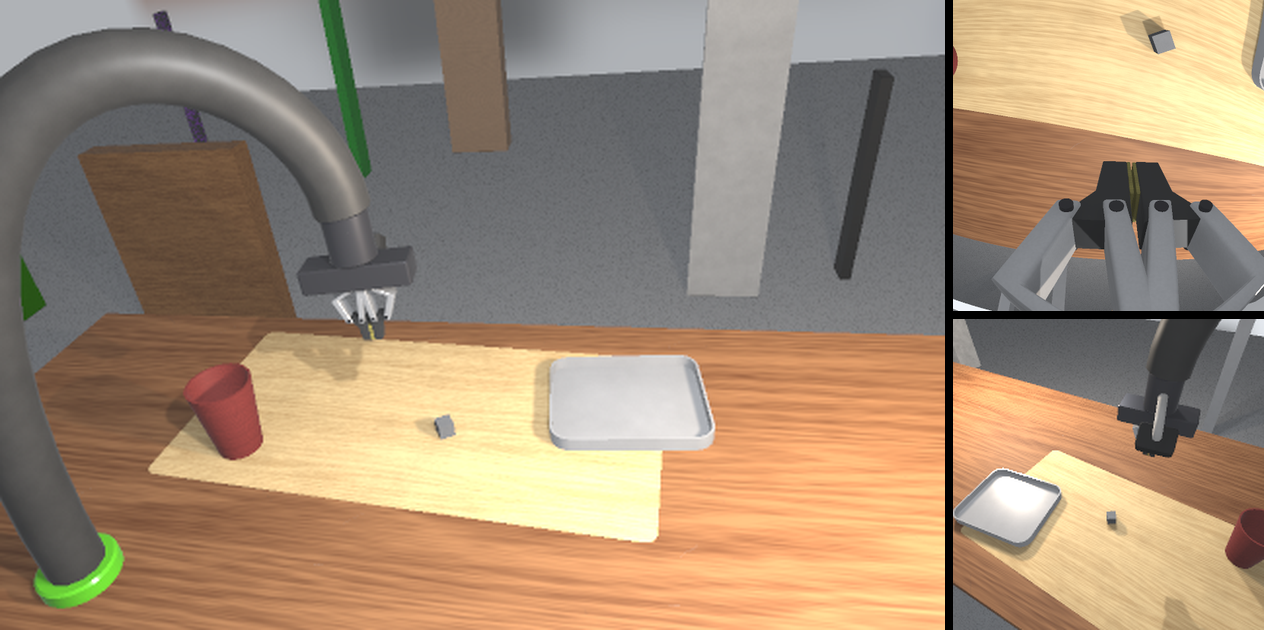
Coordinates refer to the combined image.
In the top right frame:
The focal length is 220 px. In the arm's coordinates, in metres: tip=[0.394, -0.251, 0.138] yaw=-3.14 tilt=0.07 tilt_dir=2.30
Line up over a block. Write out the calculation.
Block: pixel (1161, 41)
Going straight down, the gripper lands at: (1110, 71)
Offset right in the picture ≈ 0.053 m
Offset up in the picture ≈ 0.043 m
Picture right, in the arm's axes = (cos(yaw), sin(yaw)) = (cos(-3.14), sin(-3.14)) = (-1.000, -0.002)
Picture up, in the arm's axes = (-sin(yaw), cos(yaw)) = (0.002, -1.000)
Move = offset right · picture right + offset up · picture up = 0.053 · (-1.000, -0.002) + 0.043 · (0.002, -1.000) = (-0.053, -0.043) m
Goal = tip + move = (0.394, -0.251) + (-0.053, -0.043) = (0.341, -0.294) m
Distance to move = √((-0.053)² + (-0.043)²) = 0.068 m
Lined up to begin with (within 0.02 m)? 0.068 ≥ 0.02, so no
